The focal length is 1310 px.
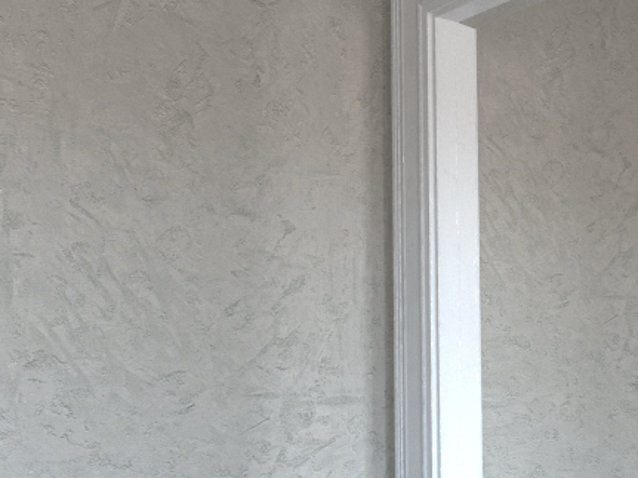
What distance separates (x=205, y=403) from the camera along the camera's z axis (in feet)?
13.4

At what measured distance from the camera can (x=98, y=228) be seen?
3.98m

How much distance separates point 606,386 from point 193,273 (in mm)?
1814

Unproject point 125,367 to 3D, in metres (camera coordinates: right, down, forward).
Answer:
(-0.57, 0.38, 3.96)

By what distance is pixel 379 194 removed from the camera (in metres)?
4.56

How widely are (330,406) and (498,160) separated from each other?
1.19 metres

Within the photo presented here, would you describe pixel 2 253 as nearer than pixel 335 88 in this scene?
Yes

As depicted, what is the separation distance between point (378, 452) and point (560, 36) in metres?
1.84

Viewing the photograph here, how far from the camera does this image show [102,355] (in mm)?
3933

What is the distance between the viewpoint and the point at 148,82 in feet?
13.6

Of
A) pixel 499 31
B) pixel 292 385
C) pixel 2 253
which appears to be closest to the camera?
pixel 2 253

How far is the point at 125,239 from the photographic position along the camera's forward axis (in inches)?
158

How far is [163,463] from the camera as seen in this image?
13.1 ft

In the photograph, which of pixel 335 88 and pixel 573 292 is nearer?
pixel 335 88

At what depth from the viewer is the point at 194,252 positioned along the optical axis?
414 cm

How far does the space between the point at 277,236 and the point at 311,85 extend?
0.54m

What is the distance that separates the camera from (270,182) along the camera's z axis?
4.33 m

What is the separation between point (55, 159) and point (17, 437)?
0.81m

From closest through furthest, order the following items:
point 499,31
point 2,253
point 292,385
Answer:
1. point 2,253
2. point 292,385
3. point 499,31

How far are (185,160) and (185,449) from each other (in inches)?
35.2

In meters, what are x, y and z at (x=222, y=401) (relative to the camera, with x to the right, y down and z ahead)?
(-0.30, 0.51, 4.12)

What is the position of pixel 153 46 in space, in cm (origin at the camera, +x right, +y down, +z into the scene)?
(-50, -59, 417)
